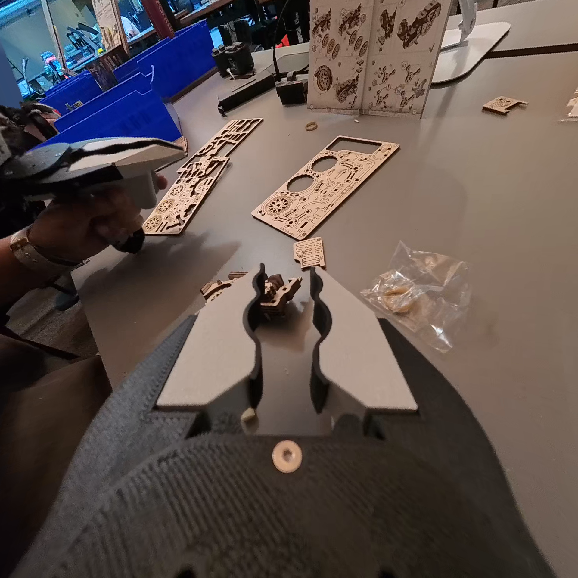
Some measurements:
distance from camera to the point at [0, 217]: 29 inches
distance from camera to the point at [36, 391]: 9 inches
distance from camera to the point at [109, 146]: 10 inches
distance from camera to the point at [95, 371]: 9 inches
distance from camera to the point at [551, 224]: 7 inches
distance from camera to the point at [45, 71]: 148 inches
estimated depth of the point at [526, 512]: 4 inches
3D distance between the point at [95, 371] and the point at [45, 71]: 240 inches
